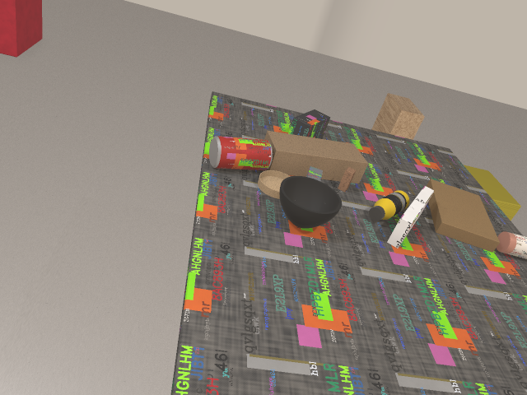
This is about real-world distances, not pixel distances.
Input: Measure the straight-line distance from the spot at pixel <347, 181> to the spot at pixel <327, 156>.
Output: 7.0 cm
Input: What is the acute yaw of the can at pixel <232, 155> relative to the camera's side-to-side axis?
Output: 20 degrees
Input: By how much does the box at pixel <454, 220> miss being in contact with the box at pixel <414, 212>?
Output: 2.4 cm
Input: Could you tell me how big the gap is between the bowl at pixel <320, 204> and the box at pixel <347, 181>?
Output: 12.5 cm
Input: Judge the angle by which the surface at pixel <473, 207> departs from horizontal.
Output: 0 degrees
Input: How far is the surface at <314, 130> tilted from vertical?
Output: 1 degree
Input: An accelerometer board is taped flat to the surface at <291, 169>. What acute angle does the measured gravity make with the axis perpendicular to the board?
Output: 90 degrees
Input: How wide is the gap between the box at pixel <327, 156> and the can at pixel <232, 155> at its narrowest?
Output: 0.8 cm
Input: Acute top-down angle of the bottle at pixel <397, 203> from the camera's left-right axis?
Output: 47 degrees
